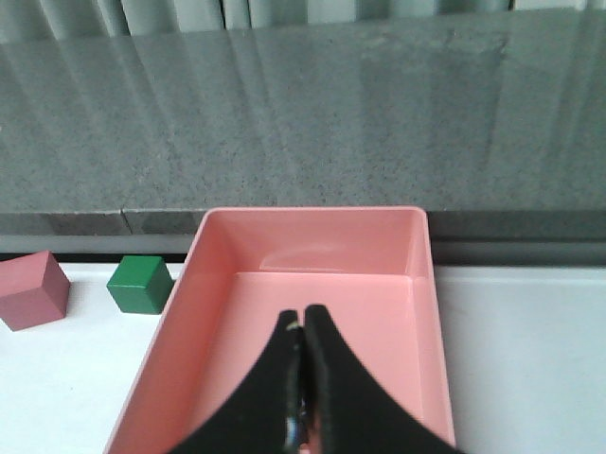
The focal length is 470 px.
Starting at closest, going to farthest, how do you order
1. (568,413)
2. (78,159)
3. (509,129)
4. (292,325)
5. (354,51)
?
(292,325), (568,413), (509,129), (78,159), (354,51)

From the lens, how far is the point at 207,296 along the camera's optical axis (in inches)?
19.56

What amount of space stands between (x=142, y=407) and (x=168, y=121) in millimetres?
452

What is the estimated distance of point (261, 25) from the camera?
1.03 metres

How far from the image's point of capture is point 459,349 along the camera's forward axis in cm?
47.2

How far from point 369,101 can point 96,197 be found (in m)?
0.40

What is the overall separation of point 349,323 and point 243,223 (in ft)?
0.53

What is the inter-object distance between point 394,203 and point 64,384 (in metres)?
0.40

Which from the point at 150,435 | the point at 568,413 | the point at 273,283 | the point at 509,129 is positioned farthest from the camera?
the point at 509,129

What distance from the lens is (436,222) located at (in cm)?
50.3

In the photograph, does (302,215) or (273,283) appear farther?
(273,283)

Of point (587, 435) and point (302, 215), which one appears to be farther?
point (302, 215)

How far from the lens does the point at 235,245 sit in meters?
0.55

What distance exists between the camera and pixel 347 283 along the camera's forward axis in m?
0.55

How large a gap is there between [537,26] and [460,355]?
2.194ft

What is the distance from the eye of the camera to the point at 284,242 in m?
0.54

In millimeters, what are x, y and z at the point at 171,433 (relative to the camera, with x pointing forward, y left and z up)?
(413, 113, -191)

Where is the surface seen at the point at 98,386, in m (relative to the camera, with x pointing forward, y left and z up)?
(0.482, 0.207, -0.175)

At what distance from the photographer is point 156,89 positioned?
0.80 metres

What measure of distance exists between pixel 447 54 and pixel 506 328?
0.50m

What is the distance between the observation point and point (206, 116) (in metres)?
0.70

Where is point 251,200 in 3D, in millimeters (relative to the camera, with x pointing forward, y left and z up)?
(537, 56, 17)
